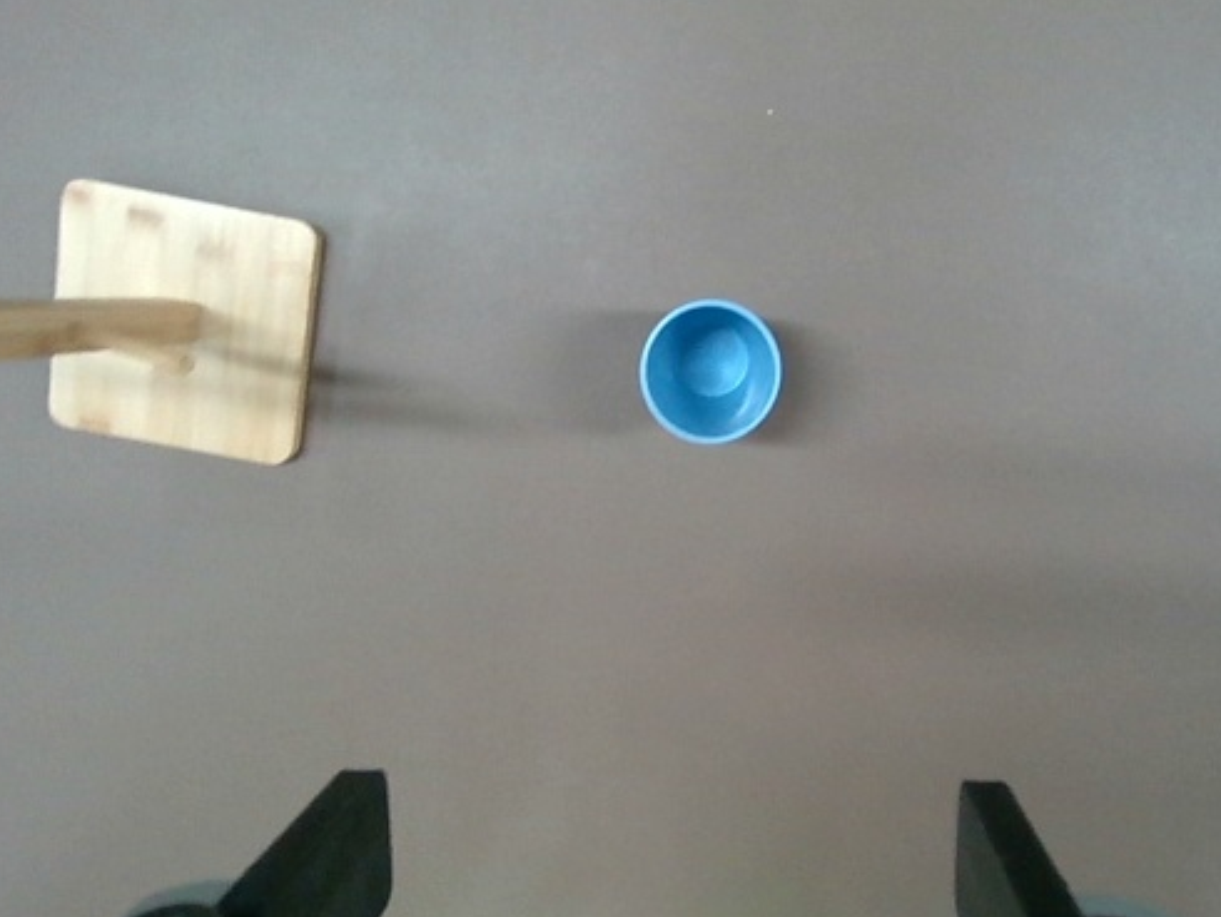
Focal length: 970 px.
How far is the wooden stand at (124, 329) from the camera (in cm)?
63.4
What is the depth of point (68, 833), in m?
0.695
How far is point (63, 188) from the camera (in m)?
0.615
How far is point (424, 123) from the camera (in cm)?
61.4
